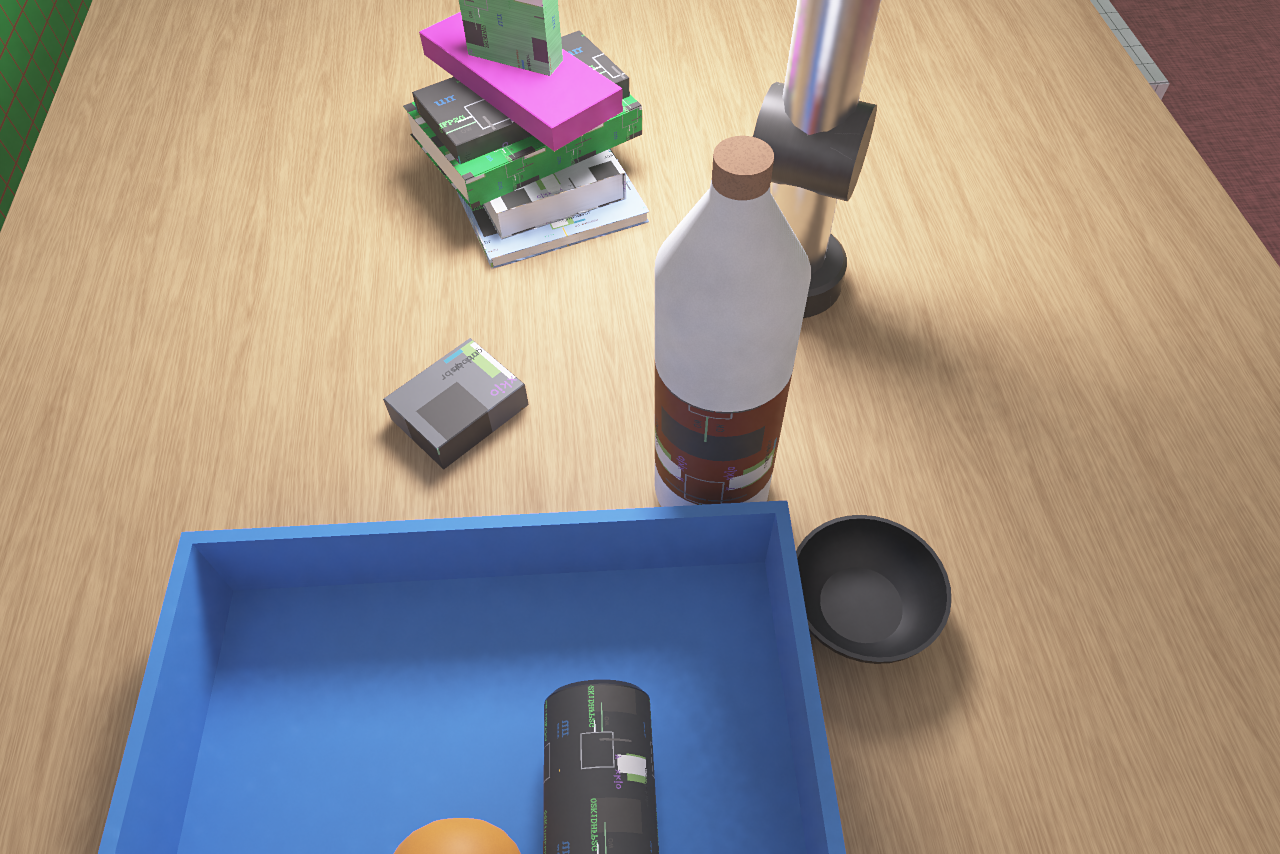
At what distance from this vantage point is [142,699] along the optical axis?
0.546 meters

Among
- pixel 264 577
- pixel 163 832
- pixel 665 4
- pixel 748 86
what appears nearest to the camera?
pixel 163 832

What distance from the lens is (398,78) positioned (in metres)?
1.015

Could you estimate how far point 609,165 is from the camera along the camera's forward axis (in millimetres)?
858

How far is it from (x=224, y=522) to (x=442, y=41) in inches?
18.21

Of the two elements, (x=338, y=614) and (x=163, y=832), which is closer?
(x=163, y=832)

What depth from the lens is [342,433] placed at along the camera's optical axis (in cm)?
74.5

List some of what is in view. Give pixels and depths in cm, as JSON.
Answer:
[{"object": "box", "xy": [526, 91], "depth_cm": 79.5}, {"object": "bottle", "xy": [726, 334], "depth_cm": 50.3}]

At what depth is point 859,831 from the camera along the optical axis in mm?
570

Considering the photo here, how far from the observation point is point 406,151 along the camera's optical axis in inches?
37.16

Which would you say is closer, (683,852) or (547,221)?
(683,852)

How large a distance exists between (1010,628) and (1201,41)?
8.162 ft

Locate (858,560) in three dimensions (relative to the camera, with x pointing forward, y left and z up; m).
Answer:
(0.667, -0.157, -0.096)

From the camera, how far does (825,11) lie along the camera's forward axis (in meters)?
0.607

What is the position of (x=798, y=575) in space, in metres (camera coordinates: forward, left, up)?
(0.586, -0.100, -0.094)

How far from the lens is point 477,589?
662 mm

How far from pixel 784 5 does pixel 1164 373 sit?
2.002 ft

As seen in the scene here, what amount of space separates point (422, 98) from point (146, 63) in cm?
42.6
